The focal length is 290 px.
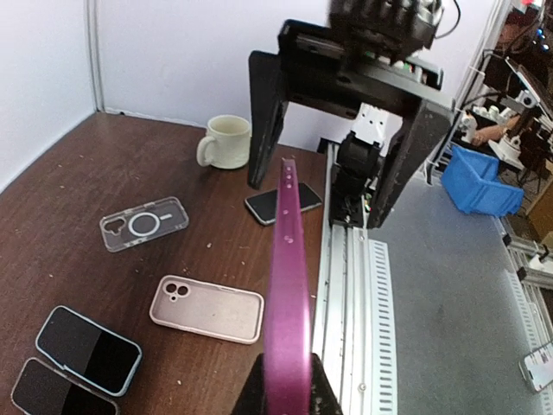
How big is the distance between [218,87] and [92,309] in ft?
1.995

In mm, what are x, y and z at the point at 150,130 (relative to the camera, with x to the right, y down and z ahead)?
(-349, -224, 684)

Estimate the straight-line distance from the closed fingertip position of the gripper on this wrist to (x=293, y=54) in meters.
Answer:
0.167

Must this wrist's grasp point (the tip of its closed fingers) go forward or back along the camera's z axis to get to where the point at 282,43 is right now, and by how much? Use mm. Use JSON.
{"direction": "forward", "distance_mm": 59}

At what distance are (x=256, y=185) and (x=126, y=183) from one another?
470mm

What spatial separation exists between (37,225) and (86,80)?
51.2cm

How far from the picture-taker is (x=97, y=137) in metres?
0.624

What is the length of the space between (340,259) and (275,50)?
1.658 ft

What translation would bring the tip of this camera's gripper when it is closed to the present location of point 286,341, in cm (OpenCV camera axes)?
(-0.1, -2.7, -3.6)

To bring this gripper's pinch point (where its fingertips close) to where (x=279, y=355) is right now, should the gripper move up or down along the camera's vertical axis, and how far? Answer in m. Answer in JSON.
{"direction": "up", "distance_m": 0.024}

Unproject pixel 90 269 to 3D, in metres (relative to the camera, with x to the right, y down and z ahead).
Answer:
(-0.302, 0.083, 0.379)

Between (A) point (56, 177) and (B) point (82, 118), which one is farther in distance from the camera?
(B) point (82, 118)

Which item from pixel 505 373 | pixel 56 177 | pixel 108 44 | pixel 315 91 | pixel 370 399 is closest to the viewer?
pixel 315 91

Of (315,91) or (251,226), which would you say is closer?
(315,91)

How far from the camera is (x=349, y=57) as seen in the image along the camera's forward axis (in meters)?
0.145

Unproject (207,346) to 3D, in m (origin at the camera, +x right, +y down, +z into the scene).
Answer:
(-0.100, 0.169, 0.344)

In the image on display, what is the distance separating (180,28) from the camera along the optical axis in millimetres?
604

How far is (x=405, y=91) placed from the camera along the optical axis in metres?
0.142

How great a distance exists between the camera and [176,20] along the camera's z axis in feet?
1.932

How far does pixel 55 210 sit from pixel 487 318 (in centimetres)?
85.1

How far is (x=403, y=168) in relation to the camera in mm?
152

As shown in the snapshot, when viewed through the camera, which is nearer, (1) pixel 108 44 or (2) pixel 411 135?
(2) pixel 411 135

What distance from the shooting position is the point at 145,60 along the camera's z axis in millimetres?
668

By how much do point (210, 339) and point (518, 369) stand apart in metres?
0.539

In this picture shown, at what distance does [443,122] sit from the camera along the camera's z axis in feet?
0.459

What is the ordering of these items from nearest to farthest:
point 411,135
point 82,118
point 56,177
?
1. point 411,135
2. point 56,177
3. point 82,118

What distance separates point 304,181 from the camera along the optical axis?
63.0 cm
